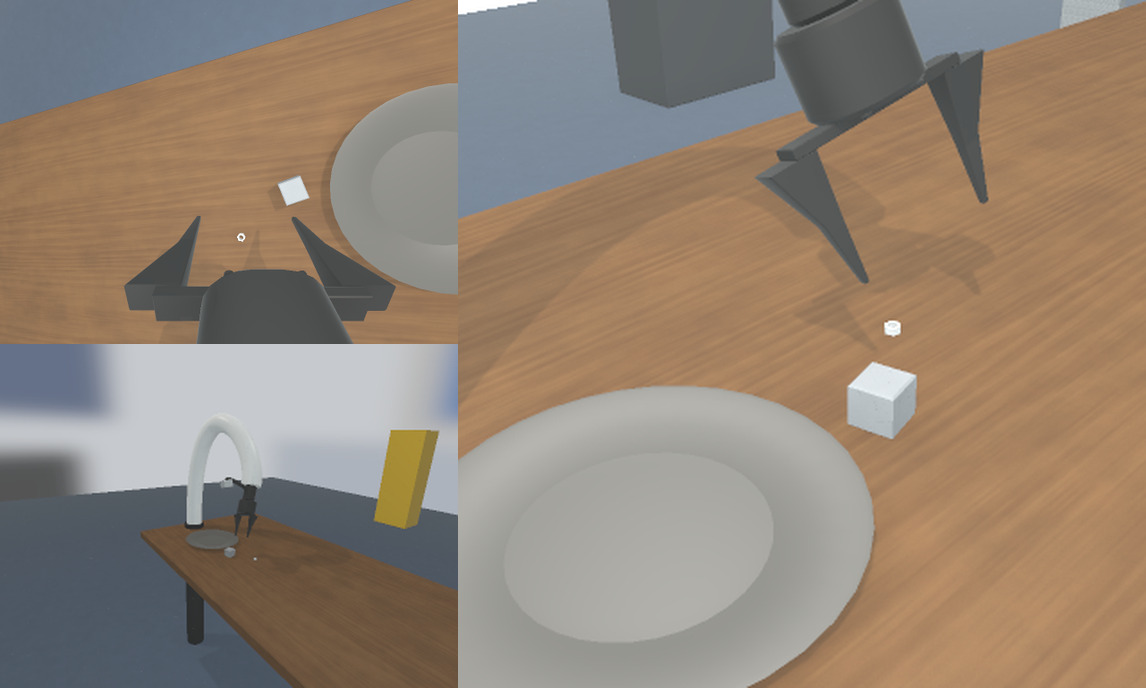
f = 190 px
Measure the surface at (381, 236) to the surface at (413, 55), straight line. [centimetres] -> about 20.5 centimetres
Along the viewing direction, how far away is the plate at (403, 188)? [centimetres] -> about 21.0 centimetres
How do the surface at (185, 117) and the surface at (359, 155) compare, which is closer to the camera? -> the surface at (359, 155)
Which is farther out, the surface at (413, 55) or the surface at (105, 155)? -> the surface at (105, 155)
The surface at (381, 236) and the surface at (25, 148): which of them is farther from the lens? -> the surface at (25, 148)
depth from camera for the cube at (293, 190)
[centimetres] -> about 21.8 centimetres
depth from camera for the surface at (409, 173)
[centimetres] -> about 20.8 centimetres
